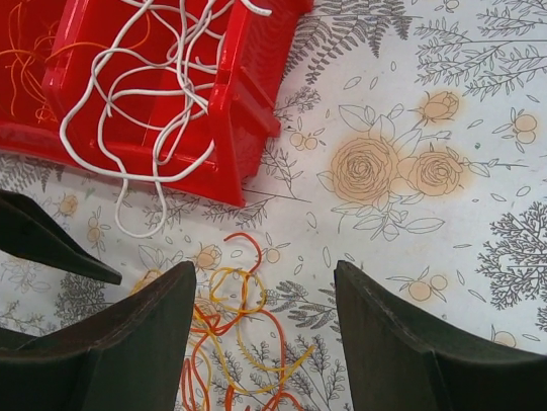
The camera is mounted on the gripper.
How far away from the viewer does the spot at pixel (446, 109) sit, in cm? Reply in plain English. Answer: Along the camera's viewing axis, the spot at pixel (446, 109) is 23.1 cm out.
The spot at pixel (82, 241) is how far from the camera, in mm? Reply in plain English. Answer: The z-distance from the camera to the spot at pixel (82, 241) is 310 mm.
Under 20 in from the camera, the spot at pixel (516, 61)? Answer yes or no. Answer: Yes
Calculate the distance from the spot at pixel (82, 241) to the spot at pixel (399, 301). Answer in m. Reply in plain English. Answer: The real-world distance between the spot at pixel (82, 241) and the spot at pixel (399, 301) is approximately 0.278 m.
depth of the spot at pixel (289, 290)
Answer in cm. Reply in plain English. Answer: From the lens, the spot at pixel (289, 290) is about 24.4 cm away.
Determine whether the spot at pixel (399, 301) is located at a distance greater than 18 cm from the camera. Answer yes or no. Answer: No
